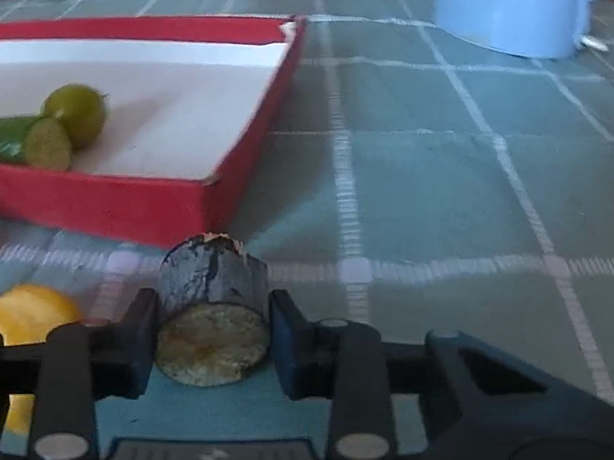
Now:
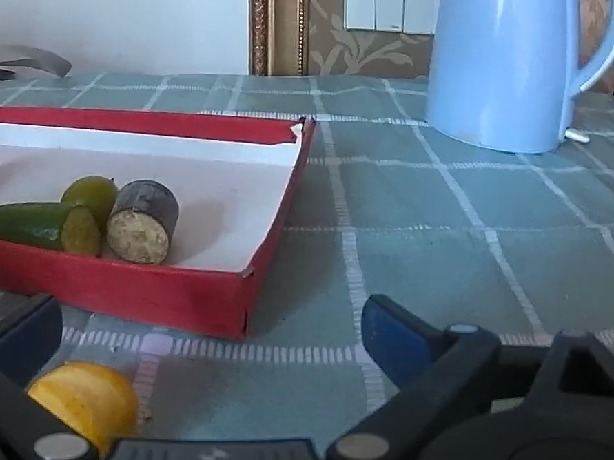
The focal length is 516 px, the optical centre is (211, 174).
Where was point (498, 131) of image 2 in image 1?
[510, 35]
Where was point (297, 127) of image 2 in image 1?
[287, 25]
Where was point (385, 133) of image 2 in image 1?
[388, 33]
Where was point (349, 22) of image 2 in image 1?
out of view
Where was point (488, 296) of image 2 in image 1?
[494, 210]
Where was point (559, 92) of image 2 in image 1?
out of view
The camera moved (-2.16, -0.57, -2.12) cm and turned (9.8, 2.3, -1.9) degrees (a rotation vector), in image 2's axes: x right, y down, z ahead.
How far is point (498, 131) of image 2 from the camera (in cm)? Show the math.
Match in image 1: (510, 35)
Lens distortion: too large to triangulate
Depth ≈ 40.3 cm
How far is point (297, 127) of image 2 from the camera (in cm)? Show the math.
Match in image 1: (287, 25)
Lens distortion: too large to triangulate
Depth ≈ 35.7 cm
